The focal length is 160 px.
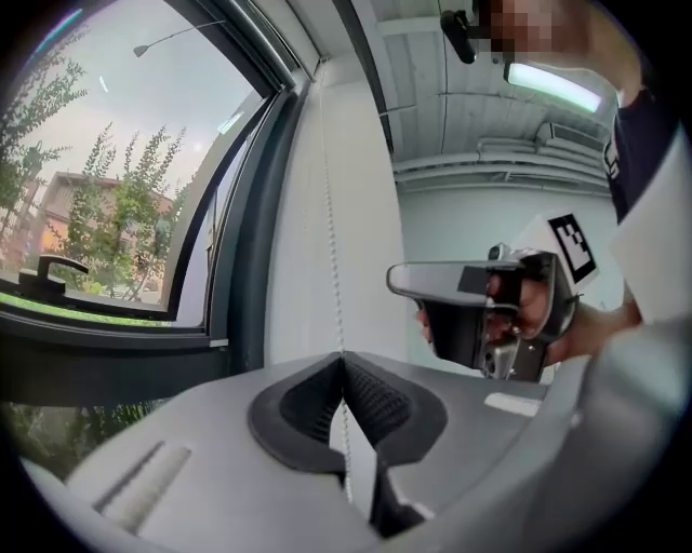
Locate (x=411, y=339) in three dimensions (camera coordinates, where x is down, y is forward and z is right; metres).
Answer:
(0.083, 0.186, 0.087)

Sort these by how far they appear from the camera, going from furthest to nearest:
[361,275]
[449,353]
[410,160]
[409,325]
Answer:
[410,160] → [361,275] → [409,325] → [449,353]

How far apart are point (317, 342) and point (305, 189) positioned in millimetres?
275

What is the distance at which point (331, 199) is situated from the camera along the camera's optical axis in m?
0.26

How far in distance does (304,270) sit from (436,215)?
190.2 cm

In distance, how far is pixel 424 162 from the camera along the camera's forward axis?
135.8 cm

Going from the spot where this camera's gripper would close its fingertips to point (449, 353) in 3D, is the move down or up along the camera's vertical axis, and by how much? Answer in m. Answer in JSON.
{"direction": "down", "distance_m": 0.027}

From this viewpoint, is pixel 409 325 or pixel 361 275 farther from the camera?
pixel 361 275

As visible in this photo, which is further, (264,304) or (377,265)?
(264,304)

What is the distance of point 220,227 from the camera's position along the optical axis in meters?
0.24

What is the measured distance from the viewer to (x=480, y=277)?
86 millimetres

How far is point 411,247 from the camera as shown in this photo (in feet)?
5.42

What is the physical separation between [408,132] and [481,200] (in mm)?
1153

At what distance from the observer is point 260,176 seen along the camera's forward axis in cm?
29.8

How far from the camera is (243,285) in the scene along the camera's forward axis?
250 mm

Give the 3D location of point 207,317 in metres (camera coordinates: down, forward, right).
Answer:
(0.067, 0.205, -0.207)

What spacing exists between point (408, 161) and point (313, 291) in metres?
1.80

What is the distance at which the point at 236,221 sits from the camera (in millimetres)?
255

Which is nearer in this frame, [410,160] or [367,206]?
[367,206]

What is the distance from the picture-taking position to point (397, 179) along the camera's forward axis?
1610 mm

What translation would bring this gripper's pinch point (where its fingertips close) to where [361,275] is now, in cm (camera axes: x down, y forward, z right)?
(-5.0, 10.8, 1.9)

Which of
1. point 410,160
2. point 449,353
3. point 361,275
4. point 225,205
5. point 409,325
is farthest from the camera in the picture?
point 410,160

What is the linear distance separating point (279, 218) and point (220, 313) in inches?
8.00

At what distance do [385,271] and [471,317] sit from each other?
0.11 metres

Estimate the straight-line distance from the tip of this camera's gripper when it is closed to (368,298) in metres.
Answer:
0.10

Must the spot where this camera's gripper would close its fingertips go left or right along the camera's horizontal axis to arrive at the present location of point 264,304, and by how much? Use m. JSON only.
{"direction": "left", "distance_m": 0.142}

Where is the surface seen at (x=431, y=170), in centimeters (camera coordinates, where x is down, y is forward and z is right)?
(-113.9, 148.2, 99.3)
